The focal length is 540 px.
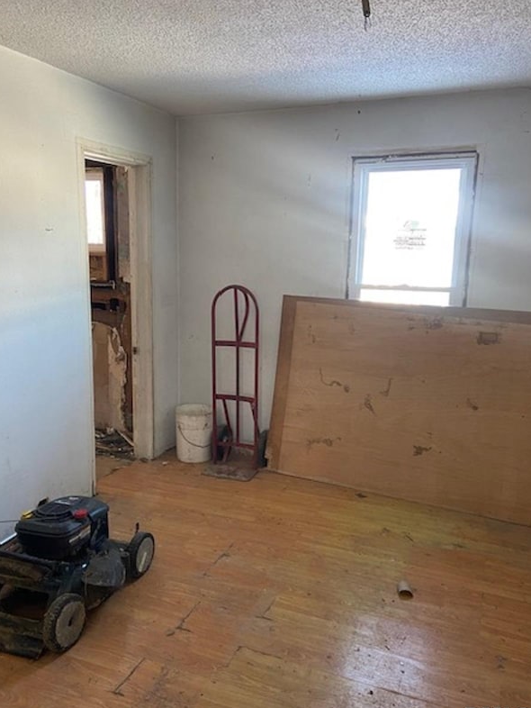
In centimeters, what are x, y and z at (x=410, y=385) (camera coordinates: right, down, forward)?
(95, 20, 349)

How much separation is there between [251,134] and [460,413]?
2381mm

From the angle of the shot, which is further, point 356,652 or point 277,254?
point 277,254

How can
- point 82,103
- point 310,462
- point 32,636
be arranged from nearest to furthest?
point 32,636
point 82,103
point 310,462

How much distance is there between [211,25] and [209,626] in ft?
8.27

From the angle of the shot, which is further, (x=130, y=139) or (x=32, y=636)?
(x=130, y=139)

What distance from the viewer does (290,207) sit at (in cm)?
379

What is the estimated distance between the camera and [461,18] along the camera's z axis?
2.15 metres

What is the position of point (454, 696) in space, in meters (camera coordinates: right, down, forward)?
(0.67, 1.22, 1.91)

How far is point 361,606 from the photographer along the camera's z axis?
2.40 m

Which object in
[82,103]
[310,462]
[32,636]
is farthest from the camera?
[310,462]

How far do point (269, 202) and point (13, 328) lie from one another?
196cm

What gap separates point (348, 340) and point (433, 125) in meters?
1.45

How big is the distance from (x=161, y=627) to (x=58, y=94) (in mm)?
2732

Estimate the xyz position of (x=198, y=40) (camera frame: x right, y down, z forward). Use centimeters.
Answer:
(-30, -142, 242)

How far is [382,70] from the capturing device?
112 inches

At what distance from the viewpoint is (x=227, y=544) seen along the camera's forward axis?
9.48ft

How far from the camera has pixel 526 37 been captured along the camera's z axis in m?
2.35

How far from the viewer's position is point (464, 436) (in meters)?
3.34

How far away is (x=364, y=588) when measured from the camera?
2530 mm

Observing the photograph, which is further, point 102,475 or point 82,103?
point 102,475

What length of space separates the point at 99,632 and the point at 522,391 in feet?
8.59

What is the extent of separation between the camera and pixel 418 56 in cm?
260
